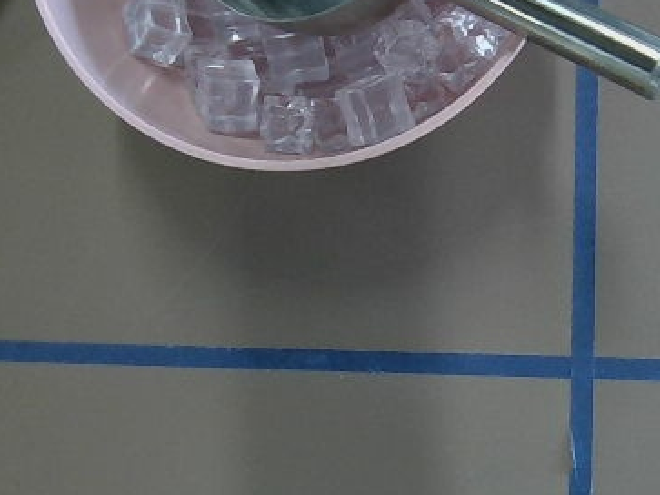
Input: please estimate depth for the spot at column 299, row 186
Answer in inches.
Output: Approximately 15.6 in.
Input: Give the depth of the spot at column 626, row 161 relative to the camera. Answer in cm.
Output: Its depth is about 36.7 cm.
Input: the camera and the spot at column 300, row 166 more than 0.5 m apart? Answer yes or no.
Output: No
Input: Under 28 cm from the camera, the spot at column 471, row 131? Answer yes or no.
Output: No
